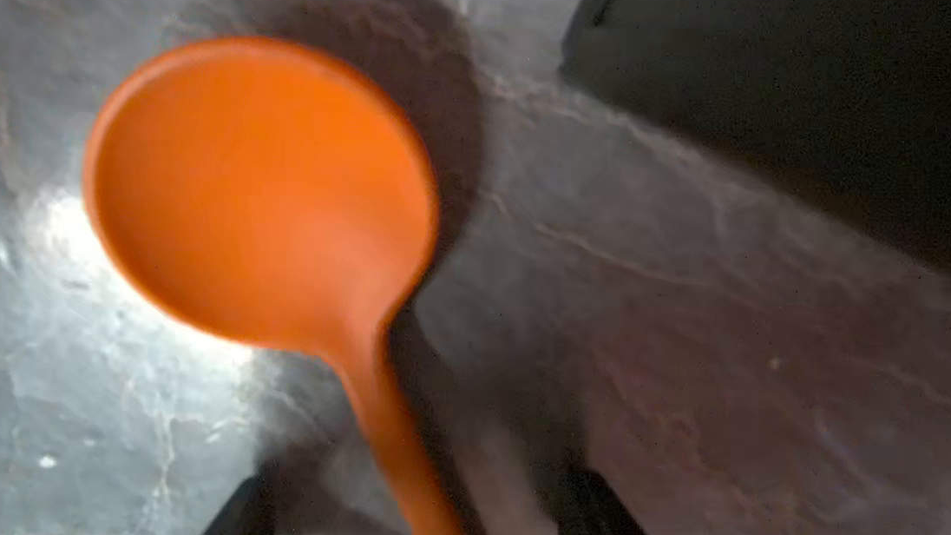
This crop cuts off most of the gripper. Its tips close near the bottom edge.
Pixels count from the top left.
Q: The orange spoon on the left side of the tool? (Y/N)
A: Y
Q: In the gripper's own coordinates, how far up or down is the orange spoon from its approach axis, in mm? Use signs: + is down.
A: -53
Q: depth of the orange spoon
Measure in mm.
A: 78
